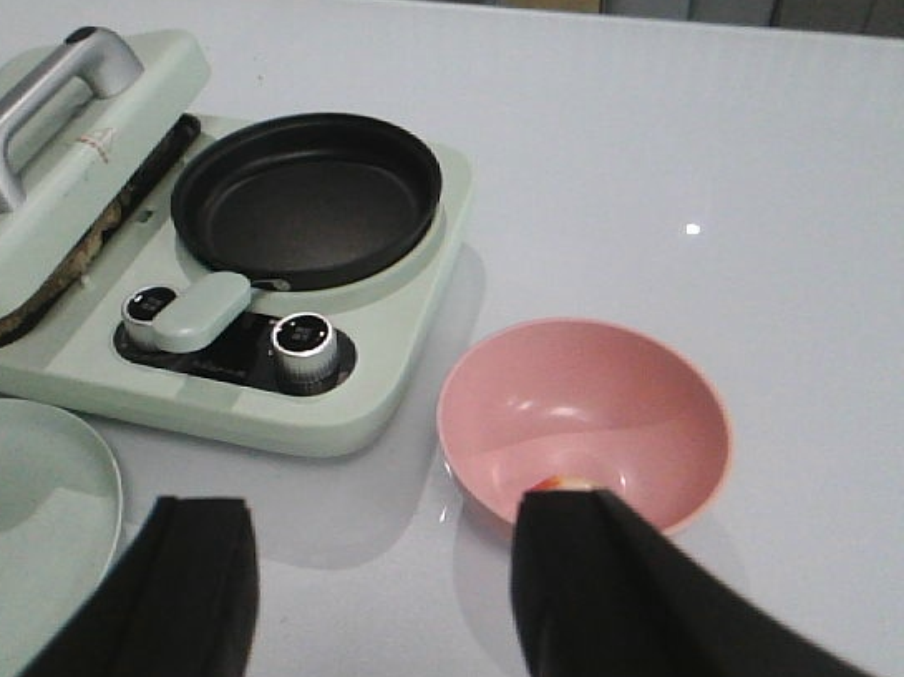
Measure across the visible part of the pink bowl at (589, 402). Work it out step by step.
Physical span ≈ 13.2 cm
Edges: (438, 416), (729, 431)
Span in pixels = √((729 − 438)² + (431 − 416)²) = 291 px
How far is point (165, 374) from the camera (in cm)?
41.8
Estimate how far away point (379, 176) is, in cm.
53.5
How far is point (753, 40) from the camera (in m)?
0.739
